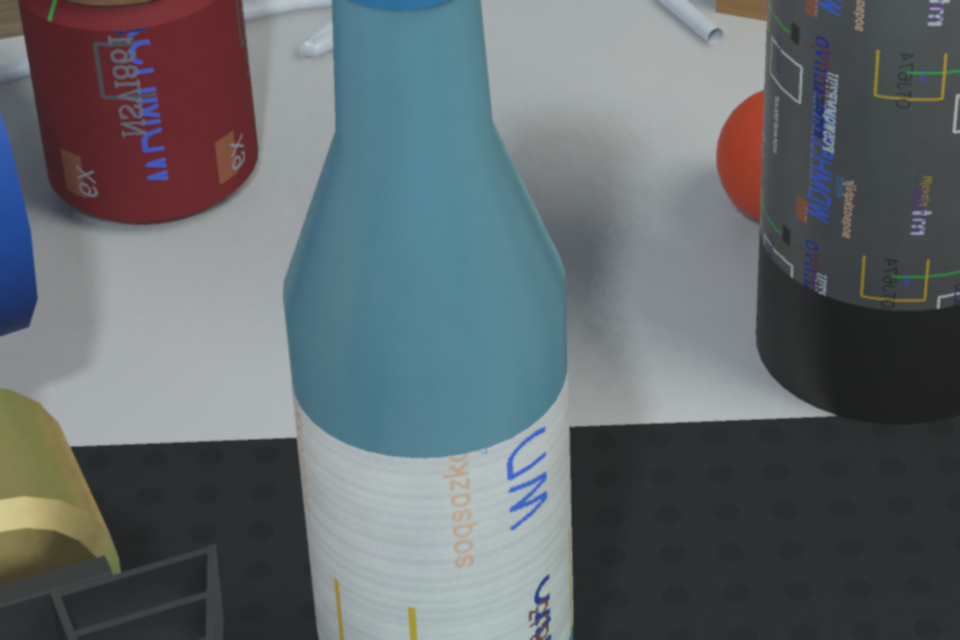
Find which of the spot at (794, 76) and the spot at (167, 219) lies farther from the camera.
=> I'd go with the spot at (167, 219).
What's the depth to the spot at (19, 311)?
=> Its depth is about 64.2 cm.
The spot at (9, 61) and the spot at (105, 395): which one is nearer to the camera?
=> That would be the spot at (105, 395).
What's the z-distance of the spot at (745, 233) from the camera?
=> It's roughly 79.0 cm from the lens.
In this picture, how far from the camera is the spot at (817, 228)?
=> That's 68.7 cm.
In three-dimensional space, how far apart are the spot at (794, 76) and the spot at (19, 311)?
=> Roughly 20.7 cm.
